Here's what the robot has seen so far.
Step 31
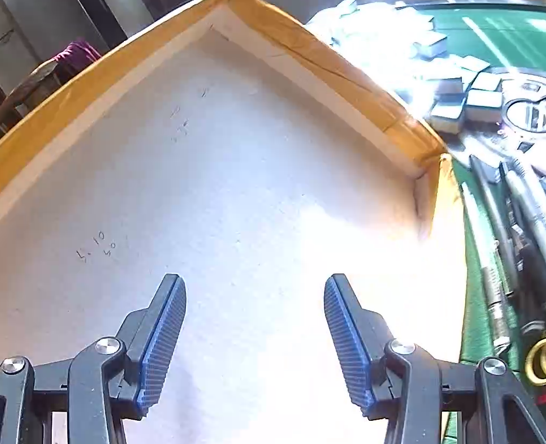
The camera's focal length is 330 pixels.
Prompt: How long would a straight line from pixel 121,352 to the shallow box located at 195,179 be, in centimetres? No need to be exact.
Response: 10 centimetres

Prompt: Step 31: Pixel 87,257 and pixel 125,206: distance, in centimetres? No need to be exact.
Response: 3 centimetres

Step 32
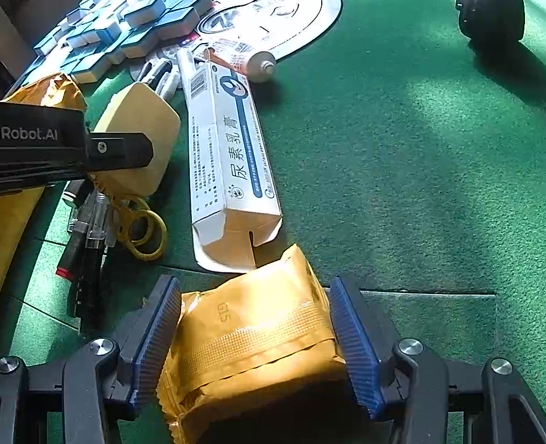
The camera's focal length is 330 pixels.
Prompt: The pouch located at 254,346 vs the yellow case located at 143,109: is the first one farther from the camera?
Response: no

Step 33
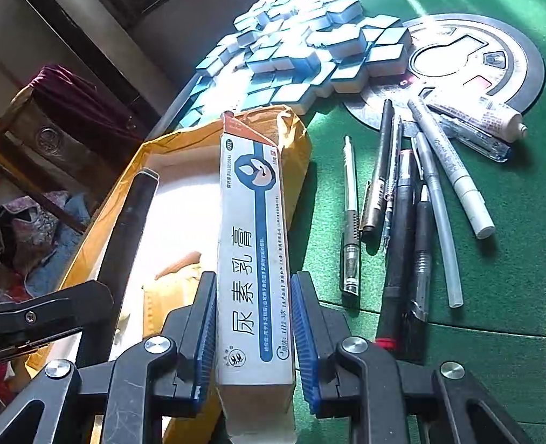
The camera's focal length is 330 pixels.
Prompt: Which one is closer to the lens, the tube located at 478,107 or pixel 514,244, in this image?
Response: pixel 514,244

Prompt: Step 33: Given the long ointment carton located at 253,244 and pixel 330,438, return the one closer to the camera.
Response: the long ointment carton located at 253,244

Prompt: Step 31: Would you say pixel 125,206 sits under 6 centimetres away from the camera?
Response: no

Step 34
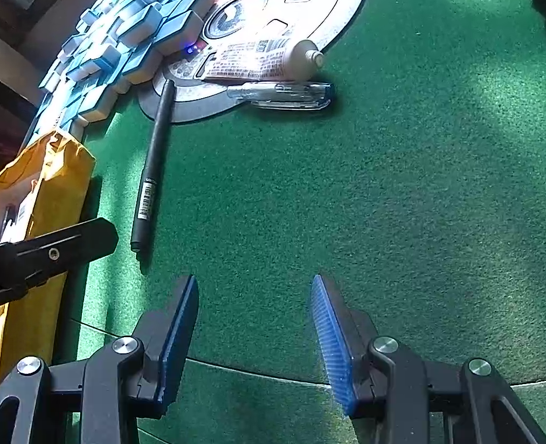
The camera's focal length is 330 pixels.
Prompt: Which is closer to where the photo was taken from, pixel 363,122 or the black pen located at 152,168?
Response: pixel 363,122

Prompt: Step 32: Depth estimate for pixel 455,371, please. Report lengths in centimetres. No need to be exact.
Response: 7 centimetres

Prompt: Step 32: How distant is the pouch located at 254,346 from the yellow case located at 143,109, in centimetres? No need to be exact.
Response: 14 centimetres

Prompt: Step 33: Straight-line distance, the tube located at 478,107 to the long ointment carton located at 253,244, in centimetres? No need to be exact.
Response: 22 centimetres

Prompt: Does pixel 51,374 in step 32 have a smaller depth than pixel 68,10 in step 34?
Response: yes

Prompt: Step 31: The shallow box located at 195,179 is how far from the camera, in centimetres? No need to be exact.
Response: 16 centimetres

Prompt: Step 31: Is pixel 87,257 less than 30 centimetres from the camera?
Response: yes

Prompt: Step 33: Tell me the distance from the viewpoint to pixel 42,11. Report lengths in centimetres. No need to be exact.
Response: 115 centimetres

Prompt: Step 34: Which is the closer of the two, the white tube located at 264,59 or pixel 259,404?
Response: pixel 259,404

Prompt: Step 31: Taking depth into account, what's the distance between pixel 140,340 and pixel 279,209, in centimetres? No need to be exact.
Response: 11 centimetres

